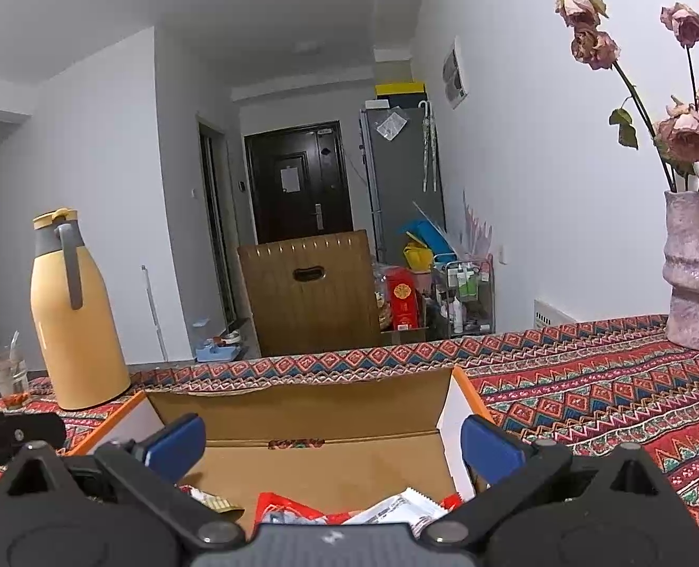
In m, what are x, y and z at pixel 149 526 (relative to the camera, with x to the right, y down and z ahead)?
(-0.032, 0.038, 0.047)

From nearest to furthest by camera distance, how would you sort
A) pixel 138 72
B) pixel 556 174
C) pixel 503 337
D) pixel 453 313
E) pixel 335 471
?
pixel 335 471 → pixel 503 337 → pixel 556 174 → pixel 453 313 → pixel 138 72

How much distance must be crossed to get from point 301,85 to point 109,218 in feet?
8.877

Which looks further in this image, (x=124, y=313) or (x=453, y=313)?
(x=124, y=313)

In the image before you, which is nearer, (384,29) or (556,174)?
(556,174)

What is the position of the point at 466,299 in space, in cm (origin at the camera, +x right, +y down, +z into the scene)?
(57.2, 7.1, 186.1)

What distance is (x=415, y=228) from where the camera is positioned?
104.59 inches

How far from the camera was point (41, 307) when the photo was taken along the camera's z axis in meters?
0.453

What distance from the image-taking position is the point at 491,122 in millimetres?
1635

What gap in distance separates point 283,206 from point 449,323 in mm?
3206

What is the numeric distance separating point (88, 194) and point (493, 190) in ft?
9.119

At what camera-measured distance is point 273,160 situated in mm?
4597

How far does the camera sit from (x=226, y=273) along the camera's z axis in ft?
12.279

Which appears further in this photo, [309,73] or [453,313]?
[309,73]

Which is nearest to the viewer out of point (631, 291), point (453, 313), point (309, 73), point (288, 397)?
point (288, 397)

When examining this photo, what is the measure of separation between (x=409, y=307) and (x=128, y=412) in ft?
5.287

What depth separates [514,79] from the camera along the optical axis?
127.0cm

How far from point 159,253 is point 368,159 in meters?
1.696

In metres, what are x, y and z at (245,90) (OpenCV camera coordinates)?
(-1.189, -2.310, 4.126)

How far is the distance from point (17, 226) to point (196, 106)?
6.455 ft

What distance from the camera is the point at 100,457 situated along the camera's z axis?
0.070 meters

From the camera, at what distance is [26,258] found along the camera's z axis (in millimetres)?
2547

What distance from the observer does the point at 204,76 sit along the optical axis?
10.980 feet
